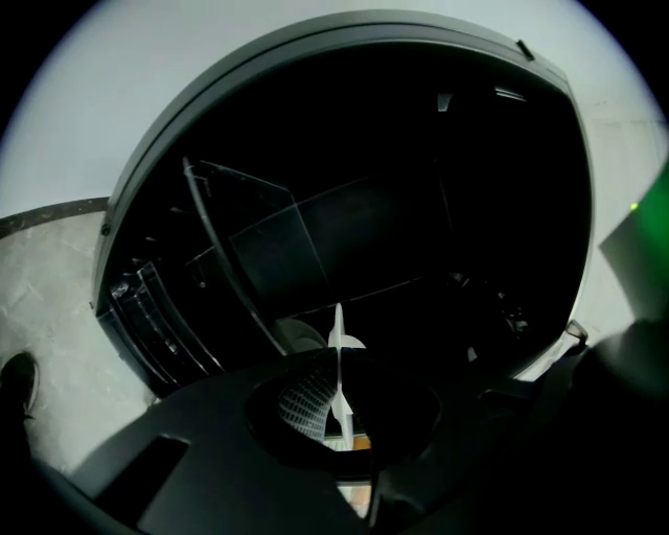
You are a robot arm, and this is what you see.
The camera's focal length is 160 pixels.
How far does the spot at pixel (350, 232) lie from the point of view of this shot? I need it in m. -> 0.363 m
How far away from the viewer does the spot at pixel (333, 261) sit? I need it in m. -> 0.386 m
Estimate the depth separation of the spot at pixel (267, 277) relative to the spot at pixel (314, 199). I need it in m. -> 0.065 m
What's the camera's distance to the spot at pixel (278, 257)? I need it in m. -> 0.387 m
